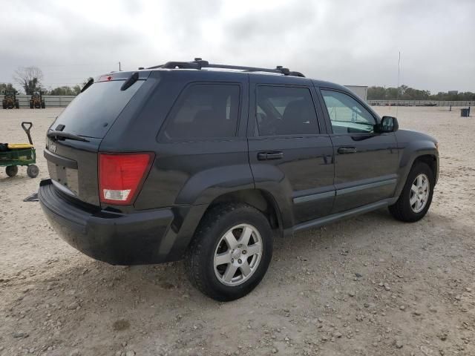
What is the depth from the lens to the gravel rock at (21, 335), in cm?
255.1
